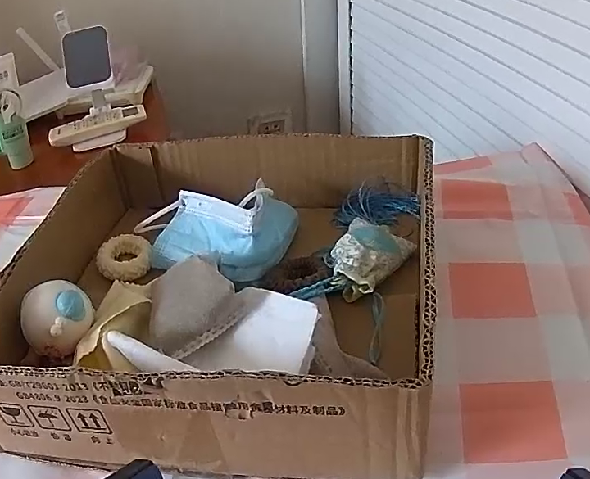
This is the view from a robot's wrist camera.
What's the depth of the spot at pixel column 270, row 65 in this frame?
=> Roughly 109.7 cm.
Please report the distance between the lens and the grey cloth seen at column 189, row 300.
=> Roughly 34.2 cm.
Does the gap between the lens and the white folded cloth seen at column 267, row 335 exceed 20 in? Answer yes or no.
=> No.
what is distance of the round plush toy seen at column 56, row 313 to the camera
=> Roughly 33.0 cm.
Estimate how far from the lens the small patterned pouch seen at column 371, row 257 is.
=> Roughly 37.4 cm.
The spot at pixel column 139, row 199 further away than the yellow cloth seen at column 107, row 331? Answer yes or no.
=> Yes.
